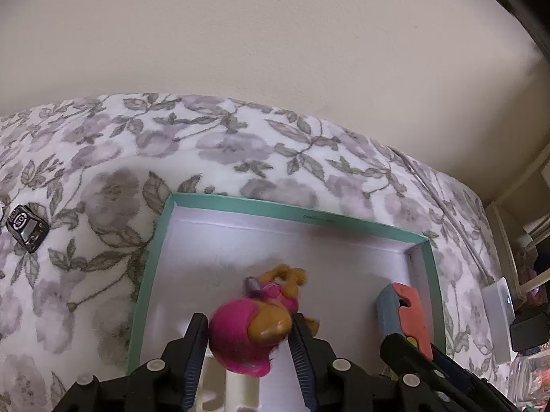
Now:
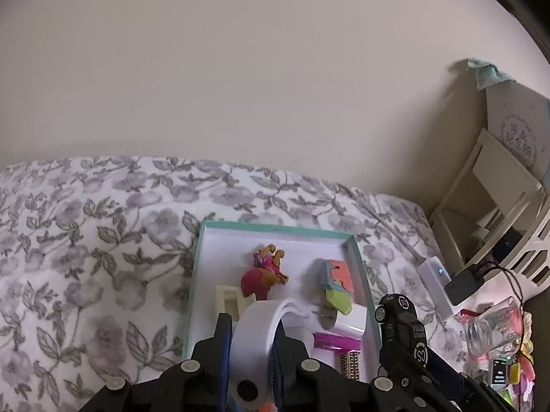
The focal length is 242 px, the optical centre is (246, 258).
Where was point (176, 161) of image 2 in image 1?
[156, 97]
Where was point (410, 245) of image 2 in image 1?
[476, 253]
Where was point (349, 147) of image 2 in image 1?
[412, 101]
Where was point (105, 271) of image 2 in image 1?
[26, 279]
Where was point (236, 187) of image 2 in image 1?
[241, 134]
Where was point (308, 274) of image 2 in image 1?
[356, 306]
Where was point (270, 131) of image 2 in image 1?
[301, 58]
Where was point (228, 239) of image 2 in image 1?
[218, 228]
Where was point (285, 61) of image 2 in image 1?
out of view
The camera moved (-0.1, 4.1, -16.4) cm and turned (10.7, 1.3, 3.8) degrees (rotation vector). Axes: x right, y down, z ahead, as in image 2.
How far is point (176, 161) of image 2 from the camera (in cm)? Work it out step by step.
Same point in image 1: (156, 97)
Lens distortion: too large to triangulate
Estimated depth ≈ 46.6 cm
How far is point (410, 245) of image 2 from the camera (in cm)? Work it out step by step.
Same point in image 1: (476, 253)
Lens distortion: too large to triangulate
Estimated depth ≈ 39.4 cm
